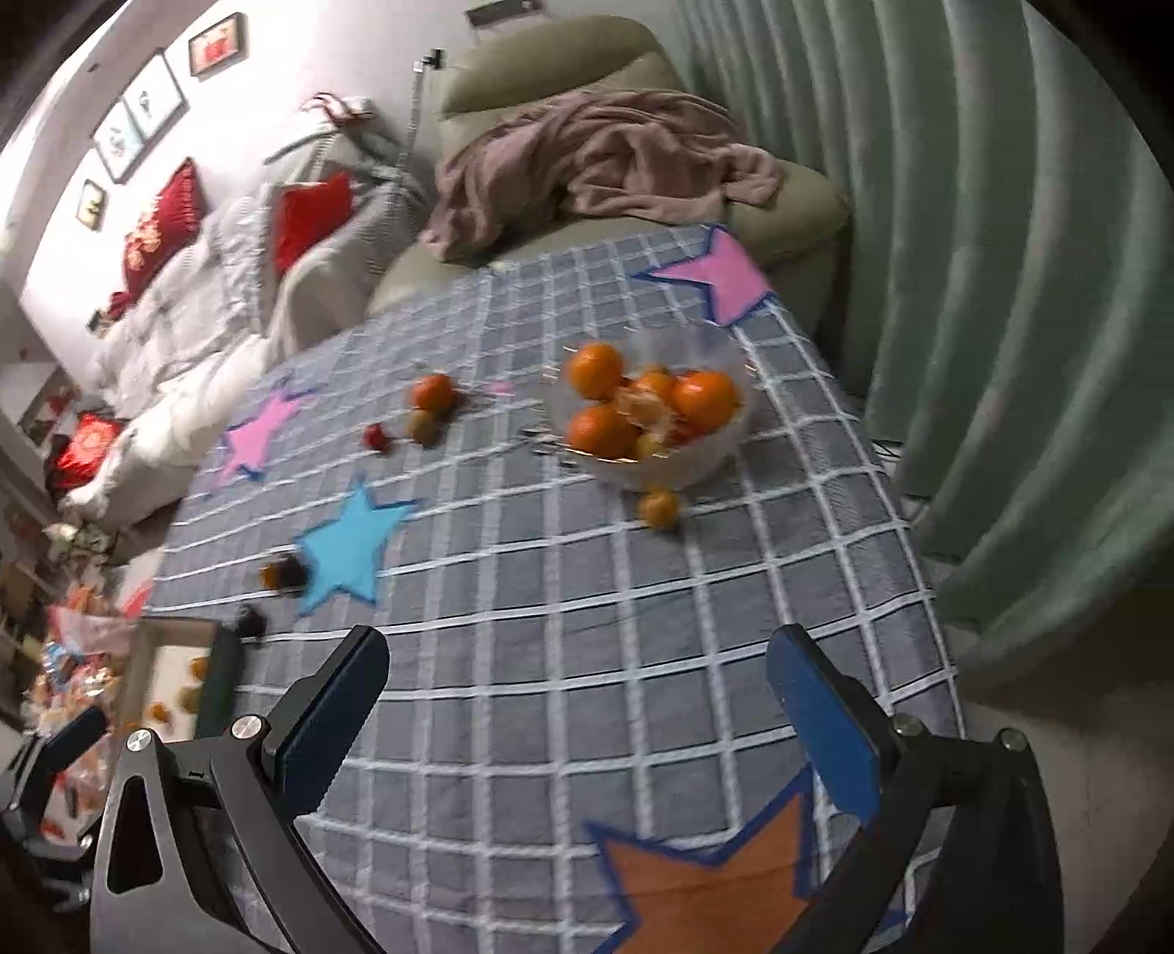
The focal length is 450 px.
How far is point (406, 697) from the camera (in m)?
0.23
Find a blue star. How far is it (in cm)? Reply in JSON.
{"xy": [344, 551], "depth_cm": 31.0}
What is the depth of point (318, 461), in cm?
39.3
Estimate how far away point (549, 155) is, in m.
0.68
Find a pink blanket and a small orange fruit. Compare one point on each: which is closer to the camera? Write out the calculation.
Pink blanket: at (646, 153), depth ≈ 61.9 cm
Small orange fruit: at (596, 432), depth ≈ 24.5 cm
Depths: 24.5 < 61.9
Answer: small orange fruit
